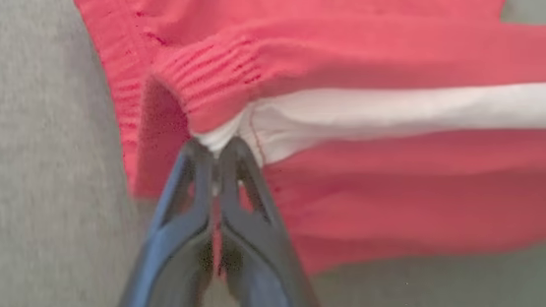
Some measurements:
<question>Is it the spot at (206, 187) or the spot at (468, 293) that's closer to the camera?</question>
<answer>the spot at (206, 187)</answer>
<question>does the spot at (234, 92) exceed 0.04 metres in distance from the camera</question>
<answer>yes</answer>
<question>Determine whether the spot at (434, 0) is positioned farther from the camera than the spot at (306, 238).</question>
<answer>yes</answer>
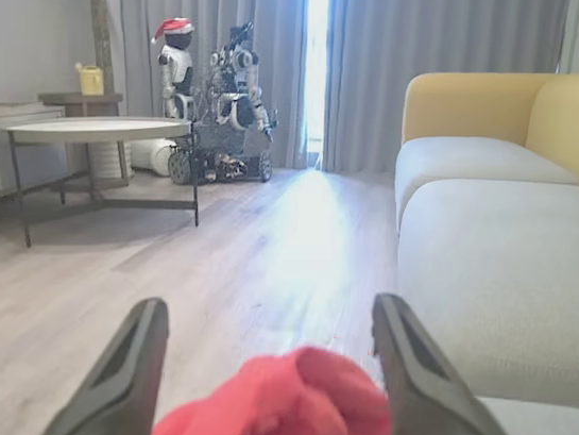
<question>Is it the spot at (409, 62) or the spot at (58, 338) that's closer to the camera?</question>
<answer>the spot at (58, 338)</answer>
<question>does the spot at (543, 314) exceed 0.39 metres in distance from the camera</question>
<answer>yes</answer>
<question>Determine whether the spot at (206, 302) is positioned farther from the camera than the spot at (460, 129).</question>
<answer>no</answer>
